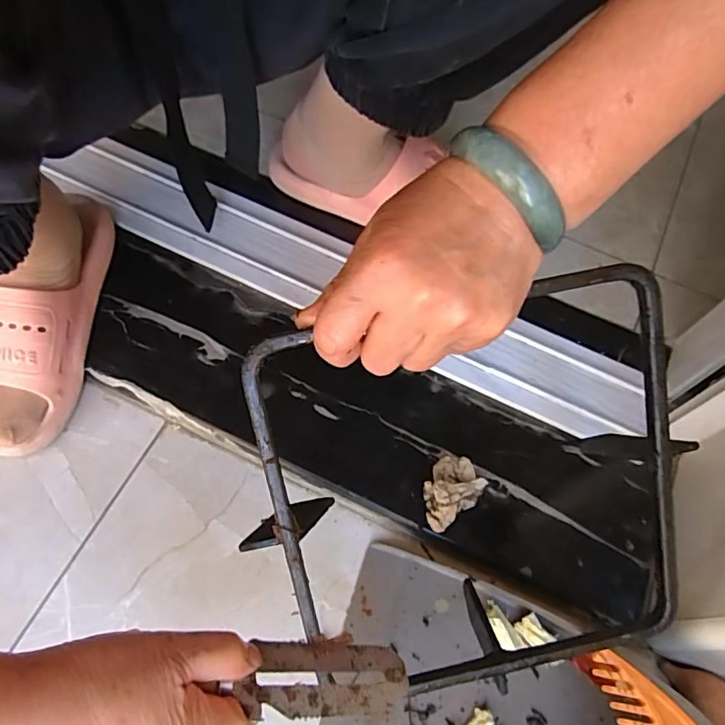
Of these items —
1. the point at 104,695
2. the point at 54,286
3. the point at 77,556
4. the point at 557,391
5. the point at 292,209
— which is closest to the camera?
the point at 104,695

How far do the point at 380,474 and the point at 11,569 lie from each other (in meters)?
0.29

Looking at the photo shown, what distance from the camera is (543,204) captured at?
230mm

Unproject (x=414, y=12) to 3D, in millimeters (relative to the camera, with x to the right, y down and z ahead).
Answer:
(23, -160, 274)

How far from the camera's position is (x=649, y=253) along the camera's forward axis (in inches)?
22.35

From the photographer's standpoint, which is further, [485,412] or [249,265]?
[249,265]

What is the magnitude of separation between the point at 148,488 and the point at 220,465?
0.195 ft

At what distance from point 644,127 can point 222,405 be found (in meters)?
0.33

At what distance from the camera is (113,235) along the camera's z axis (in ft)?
1.63

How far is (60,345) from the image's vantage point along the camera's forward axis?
1.335 feet

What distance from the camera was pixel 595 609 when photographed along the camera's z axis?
36.8cm

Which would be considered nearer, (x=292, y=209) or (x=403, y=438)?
(x=403, y=438)

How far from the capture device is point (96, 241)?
1.566 ft

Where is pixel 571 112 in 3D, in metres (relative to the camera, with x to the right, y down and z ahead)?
(0.082, -0.095, 0.226)

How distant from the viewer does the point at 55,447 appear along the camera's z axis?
0.40 m

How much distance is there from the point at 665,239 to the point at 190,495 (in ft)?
1.77

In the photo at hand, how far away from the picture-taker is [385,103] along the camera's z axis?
384mm

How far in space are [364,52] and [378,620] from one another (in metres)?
0.36

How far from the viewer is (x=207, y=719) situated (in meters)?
0.20

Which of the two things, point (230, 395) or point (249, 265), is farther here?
point (249, 265)

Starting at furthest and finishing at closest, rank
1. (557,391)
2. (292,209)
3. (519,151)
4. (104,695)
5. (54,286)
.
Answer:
(292,209)
(557,391)
(54,286)
(519,151)
(104,695)

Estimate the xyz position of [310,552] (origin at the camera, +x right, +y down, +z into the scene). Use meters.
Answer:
(-0.042, 0.151, 0.383)

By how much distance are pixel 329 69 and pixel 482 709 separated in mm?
466
